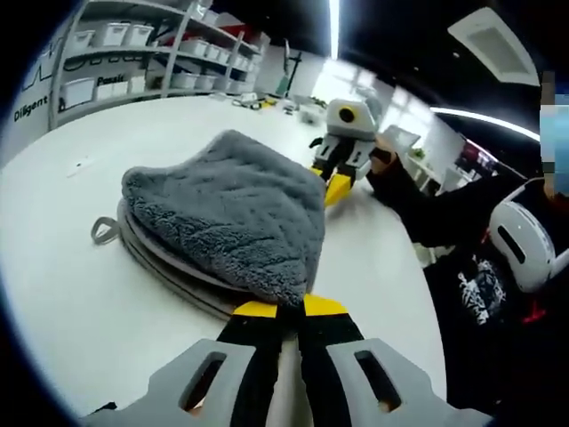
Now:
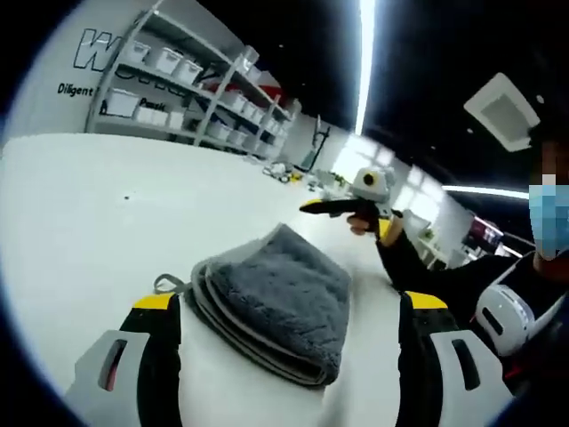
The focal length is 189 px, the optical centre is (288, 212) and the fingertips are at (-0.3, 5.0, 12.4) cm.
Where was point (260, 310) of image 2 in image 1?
[168, 221]
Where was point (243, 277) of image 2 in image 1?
[162, 190]
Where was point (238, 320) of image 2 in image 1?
[153, 244]
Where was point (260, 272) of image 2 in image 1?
[189, 181]
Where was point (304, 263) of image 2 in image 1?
[255, 166]
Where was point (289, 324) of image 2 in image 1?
[208, 236]
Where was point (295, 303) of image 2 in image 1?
[229, 211]
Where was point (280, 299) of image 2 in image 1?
[207, 207]
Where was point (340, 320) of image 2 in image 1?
[304, 232]
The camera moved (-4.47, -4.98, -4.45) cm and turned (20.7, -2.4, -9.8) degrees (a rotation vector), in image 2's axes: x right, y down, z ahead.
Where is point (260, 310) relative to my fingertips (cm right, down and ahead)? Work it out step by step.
Match in image 1: (168, 221)
Lens distortion: too large to triangulate
Estimated depth ≈ 13.4 cm
Right of the camera ≈ -2.2 cm
Down from the camera ≈ 7.7 cm
Offset = (right, down, depth) − fingertips = (-2.2, 7.7, 13.4) − (-0.3, 5.0, 12.4) = (-1.9, 2.7, 1.0) cm
Between the fingers? no
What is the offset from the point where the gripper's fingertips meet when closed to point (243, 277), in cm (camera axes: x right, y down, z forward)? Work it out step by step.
Match in image 1: (162, 190)
Lens distortion: too large to triangulate
Estimated depth ≈ 16.2 cm
Right of the camera ≈ -4.1 cm
Down from the camera ≈ 5.9 cm
Offset = (right, down, depth) − fingertips = (-4.1, 5.9, 16.2) − (-0.3, 5.0, 12.4) = (-3.8, 0.9, 3.8) cm
Between the fingers? no
